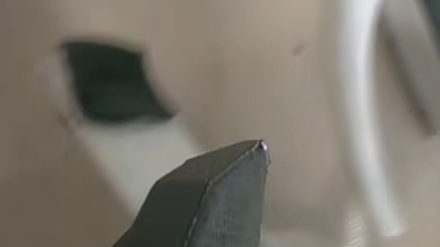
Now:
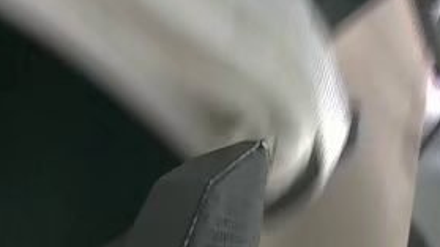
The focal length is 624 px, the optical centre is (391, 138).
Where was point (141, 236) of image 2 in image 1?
on the gripper
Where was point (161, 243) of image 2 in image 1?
on the gripper
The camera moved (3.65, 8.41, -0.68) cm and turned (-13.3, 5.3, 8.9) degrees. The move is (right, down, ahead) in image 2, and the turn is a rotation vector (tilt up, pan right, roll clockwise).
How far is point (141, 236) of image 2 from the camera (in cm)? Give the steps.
Match in image 1: it moves with the camera, so can't triangulate
Estimated depth ≈ 6.7 cm
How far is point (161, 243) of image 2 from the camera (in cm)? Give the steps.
Match in image 1: it moves with the camera, so can't triangulate
Estimated depth ≈ 6.5 cm
